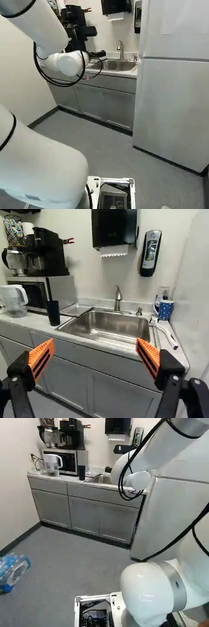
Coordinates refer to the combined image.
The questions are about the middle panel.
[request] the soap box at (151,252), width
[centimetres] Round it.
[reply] 11 cm.
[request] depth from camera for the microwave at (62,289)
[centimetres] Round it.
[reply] 94 cm.
